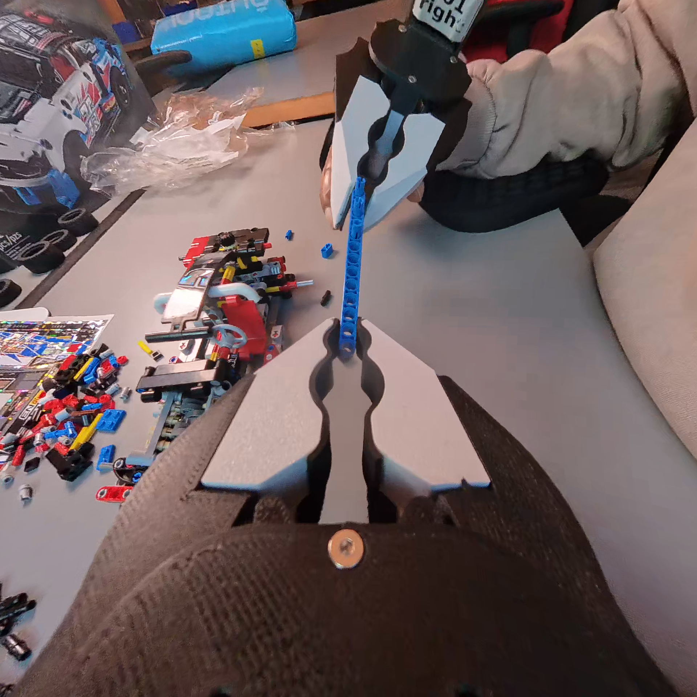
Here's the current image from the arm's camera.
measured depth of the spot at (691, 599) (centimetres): 12.2
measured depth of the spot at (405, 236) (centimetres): 30.2
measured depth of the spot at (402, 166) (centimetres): 18.1
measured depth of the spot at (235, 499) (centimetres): 6.1
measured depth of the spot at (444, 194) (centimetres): 30.3
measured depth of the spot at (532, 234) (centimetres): 27.1
